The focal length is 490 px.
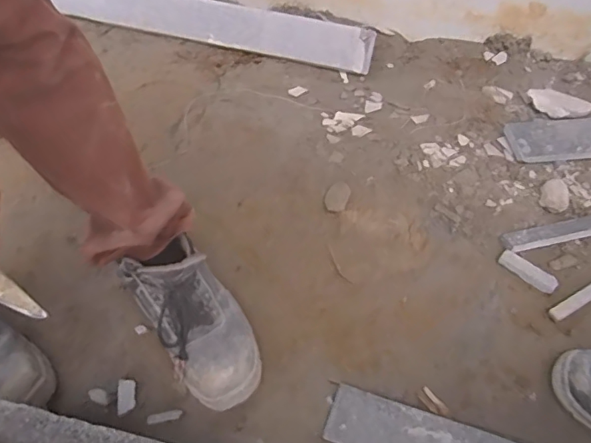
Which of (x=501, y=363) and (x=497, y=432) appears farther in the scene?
(x=501, y=363)

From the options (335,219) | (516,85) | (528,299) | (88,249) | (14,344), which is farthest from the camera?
(516,85)

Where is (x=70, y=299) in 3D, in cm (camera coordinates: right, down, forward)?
(-34.1, 11.8, 77.8)

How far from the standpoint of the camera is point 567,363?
2.079 ft

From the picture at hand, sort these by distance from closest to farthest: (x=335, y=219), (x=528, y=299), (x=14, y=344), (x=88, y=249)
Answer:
(x=88, y=249) < (x=14, y=344) < (x=528, y=299) < (x=335, y=219)

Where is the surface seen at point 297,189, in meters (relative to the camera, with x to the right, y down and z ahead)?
(0.004, -0.056, 0.874)

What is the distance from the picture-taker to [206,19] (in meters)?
1.138

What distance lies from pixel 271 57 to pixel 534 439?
89.3 cm

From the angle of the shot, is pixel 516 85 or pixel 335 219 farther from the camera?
pixel 516 85

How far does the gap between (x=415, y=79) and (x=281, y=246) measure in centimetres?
54.8

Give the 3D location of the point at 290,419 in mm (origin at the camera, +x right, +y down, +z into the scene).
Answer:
(-5, 258, 646)

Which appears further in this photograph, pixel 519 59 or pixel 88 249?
pixel 519 59

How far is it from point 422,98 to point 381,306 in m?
0.533

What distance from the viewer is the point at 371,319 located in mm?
730

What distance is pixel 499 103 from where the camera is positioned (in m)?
1.003

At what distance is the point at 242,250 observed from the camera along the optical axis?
81.1cm

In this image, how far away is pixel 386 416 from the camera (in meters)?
0.632

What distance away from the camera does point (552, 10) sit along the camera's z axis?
39.16 inches

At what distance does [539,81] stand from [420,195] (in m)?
0.460

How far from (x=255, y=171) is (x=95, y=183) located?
1.422 ft

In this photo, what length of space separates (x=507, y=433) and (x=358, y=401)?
0.663ft

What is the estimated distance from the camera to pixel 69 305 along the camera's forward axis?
2.533 ft

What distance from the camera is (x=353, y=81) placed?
1078mm
